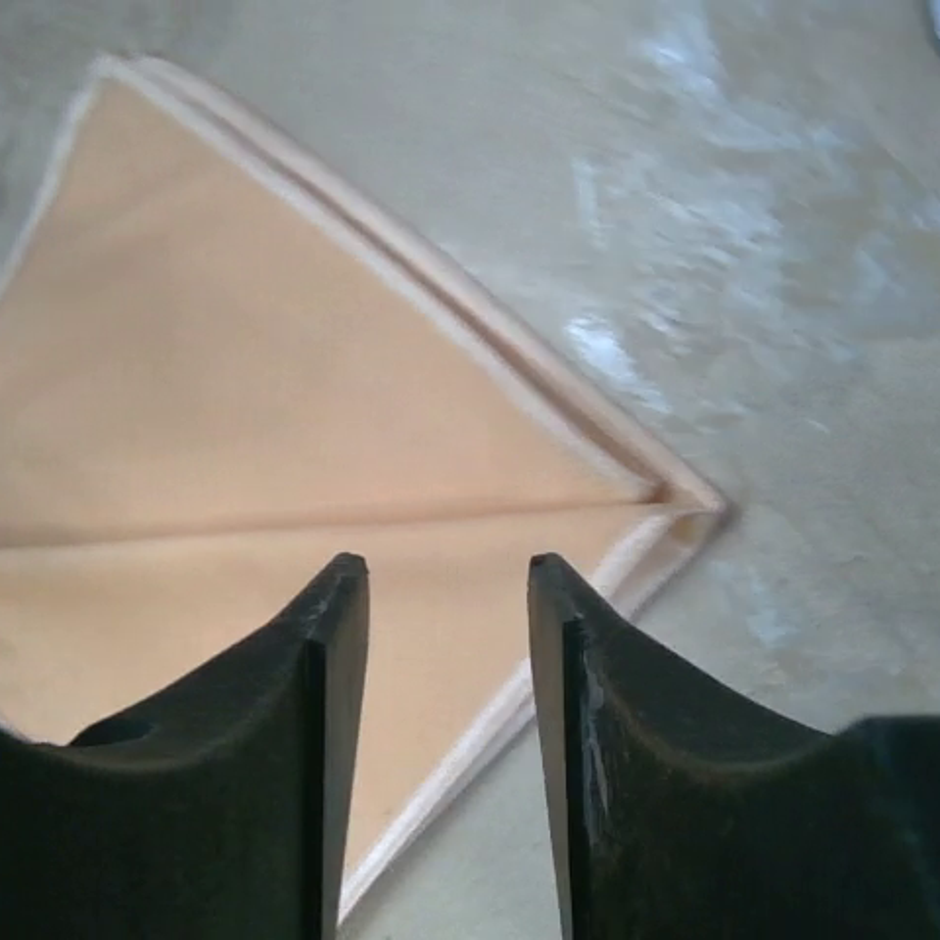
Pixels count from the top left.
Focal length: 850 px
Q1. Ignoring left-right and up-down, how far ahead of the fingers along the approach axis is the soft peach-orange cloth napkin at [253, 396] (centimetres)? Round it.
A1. about 11 centimeters

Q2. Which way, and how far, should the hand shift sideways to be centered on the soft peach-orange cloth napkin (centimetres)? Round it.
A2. 6 centimeters left

